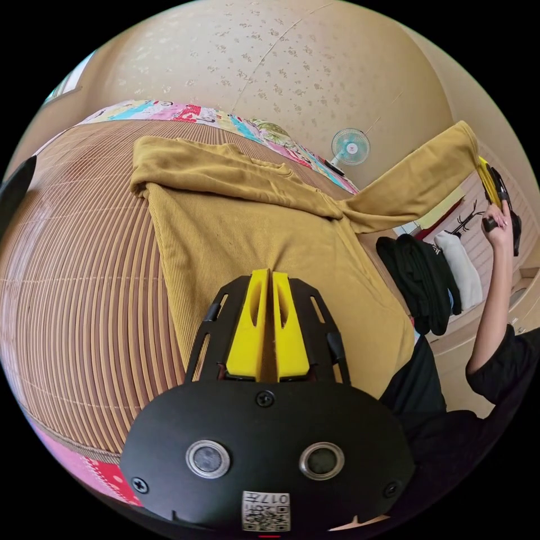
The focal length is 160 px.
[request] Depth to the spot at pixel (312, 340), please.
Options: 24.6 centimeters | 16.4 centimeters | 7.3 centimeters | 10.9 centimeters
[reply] 7.3 centimeters
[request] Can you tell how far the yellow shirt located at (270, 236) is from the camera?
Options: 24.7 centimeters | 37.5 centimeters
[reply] 24.7 centimeters
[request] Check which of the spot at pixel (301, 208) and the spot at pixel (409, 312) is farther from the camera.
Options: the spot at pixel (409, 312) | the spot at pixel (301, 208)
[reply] the spot at pixel (409, 312)
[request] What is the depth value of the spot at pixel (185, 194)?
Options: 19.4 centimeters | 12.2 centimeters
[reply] 19.4 centimeters
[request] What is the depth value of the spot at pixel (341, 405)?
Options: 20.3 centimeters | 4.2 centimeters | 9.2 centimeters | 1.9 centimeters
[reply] 4.2 centimeters
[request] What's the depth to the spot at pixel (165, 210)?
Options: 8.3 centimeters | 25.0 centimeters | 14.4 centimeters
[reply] 14.4 centimeters
